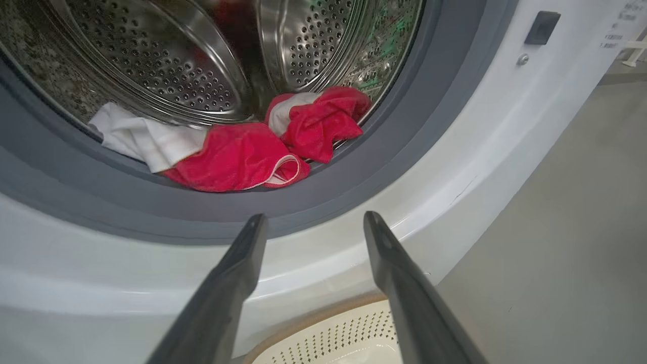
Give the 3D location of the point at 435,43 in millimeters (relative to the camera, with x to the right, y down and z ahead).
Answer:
(88, -119, 190)

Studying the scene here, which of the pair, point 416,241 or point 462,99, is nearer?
point 462,99

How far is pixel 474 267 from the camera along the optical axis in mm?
406

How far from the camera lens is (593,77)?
0.641 ft

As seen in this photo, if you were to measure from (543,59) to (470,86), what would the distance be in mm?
64

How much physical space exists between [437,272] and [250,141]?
343mm

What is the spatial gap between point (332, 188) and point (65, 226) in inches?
7.84

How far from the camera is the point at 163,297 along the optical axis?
22.5 cm

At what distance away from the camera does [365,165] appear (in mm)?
238

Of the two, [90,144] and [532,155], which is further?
[532,155]

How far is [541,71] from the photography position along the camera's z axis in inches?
7.50

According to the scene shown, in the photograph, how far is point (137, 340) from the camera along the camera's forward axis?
24.1 centimetres

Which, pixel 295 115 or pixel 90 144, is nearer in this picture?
pixel 90 144

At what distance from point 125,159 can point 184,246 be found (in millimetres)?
85

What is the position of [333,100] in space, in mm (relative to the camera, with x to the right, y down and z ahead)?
(9, -94, 247)

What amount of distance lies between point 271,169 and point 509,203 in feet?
0.899

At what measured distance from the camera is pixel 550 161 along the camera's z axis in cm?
25.2

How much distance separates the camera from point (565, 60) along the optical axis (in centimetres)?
18.0

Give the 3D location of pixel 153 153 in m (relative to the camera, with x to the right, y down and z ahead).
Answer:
(-0.138, -0.034, 0.198)

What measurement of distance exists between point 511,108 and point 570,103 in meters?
0.057

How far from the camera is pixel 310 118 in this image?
0.246 meters
